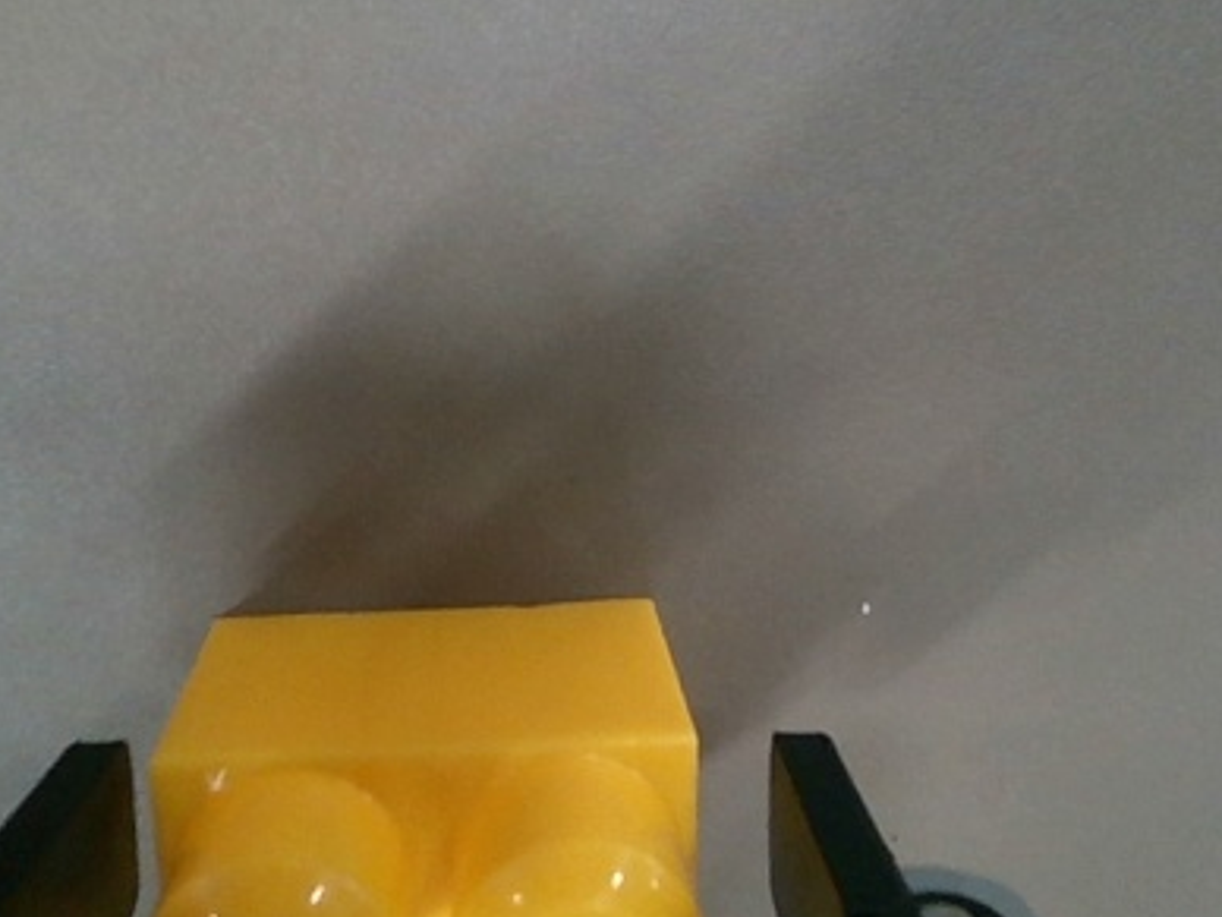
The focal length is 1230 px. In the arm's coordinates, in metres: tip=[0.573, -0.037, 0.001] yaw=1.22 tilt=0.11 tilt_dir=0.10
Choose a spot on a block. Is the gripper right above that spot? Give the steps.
Block: at (426, 786)
Spot straight below the gripper: (456, 774)
Error right in the picture ≈ -0.002 m
Error up in the picture ≈ 0.012 m
Picture right, in the arm's axes = (cos(yaw), sin(yaw)) = (cos(1.22), sin(1.22)) = (0.344, 0.939)
Picture up, in the arm's axes = (-sin(yaw), cos(yaw)) = (-0.939, 0.344)
Move = error right × picture right + error up × picture up = -0.002 × (0.344, 0.939) + 0.012 × (-0.939, 0.344) = (-0.012, 0.002) m
Goal = tip + move = (0.573, -0.037) + (-0.012, 0.002) = (0.561, -0.035) m
Length of the move = √((-0.012)² + 0.002²) = 0.012 m
Lined up (within 0.02 m)? 0.012 < 0.02, so yes
